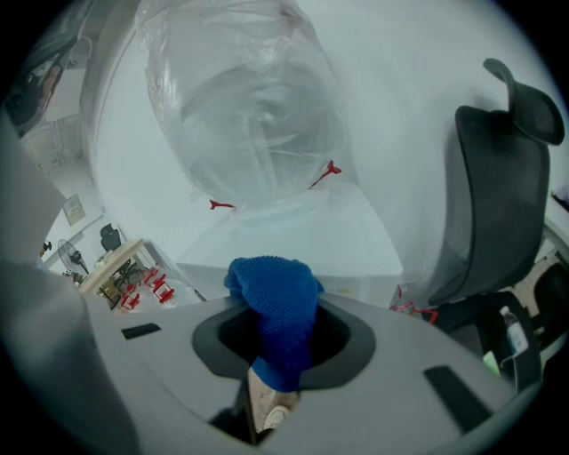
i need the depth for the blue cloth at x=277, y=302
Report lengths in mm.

70 mm

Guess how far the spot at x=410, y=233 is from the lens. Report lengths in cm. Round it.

31 cm

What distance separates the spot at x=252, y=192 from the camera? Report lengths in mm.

154 mm

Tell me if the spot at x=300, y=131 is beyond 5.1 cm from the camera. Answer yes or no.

yes

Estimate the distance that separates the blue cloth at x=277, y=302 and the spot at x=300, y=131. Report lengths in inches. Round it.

5 in

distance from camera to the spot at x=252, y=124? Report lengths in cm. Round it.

9 cm

